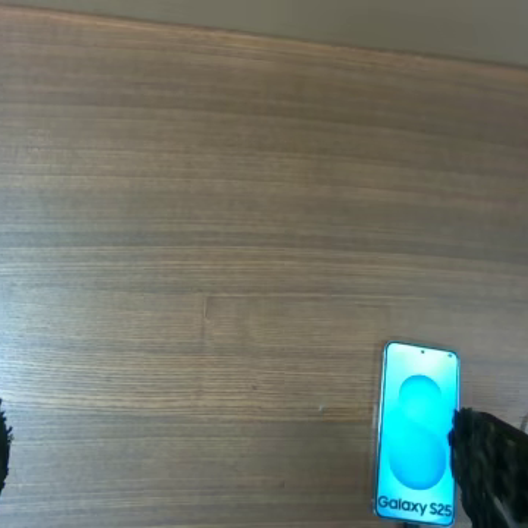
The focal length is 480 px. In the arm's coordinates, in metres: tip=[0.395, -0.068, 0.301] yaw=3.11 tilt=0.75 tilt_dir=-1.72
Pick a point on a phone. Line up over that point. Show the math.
Phone: at (415, 484)
Where the gripper would land: (193, 412)
Offset right in the image ≈ 0.191 m
Offset up in the image ≈ -0.057 m
Image right, in the arm's axes = (cos(yaw), sin(yaw)) = (cos(3.11), sin(3.11)) = (-1.000, 0.032)
Image up, in the arm's axes = (-sin(yaw), cos(yaw)) = (-0.032, -1.000)
Move = offset right × image right + offset up × image up = 0.191 × (-1.000, 0.032) + (-0.057) × (-0.032, -1.000) = (-0.189, 0.063) m
Target = tip + move = (0.395, -0.068) + (-0.189, 0.063) = (0.206, -0.005) m
Distance to move = √((-0.189)² + 0.063²) = 0.199 m
Lined up before the move (within 0.02 m)? 0.199 ≥ 0.02, so no
